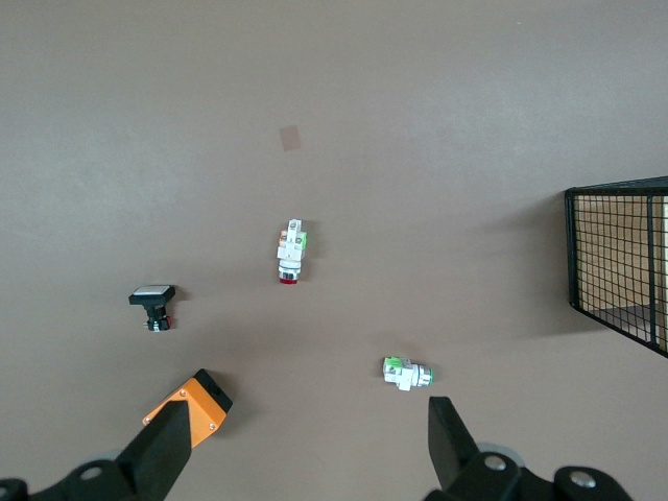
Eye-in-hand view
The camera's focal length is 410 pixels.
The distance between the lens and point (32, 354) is 58.9 cm.
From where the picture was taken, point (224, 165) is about 53.0 cm away.
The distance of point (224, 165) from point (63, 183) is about 22.7 cm.
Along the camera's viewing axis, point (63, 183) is 54.6 cm out.
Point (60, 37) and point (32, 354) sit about 44.2 cm from each other.
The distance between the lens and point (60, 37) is 51.6 cm.
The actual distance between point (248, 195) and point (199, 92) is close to 14.5 cm.
